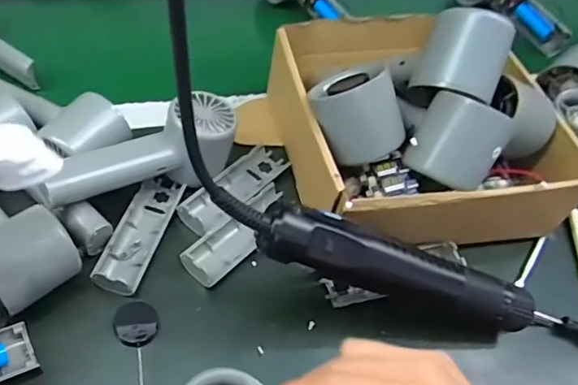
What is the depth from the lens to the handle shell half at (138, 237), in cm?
37.3
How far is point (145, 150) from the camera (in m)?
0.355
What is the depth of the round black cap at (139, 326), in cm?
33.7
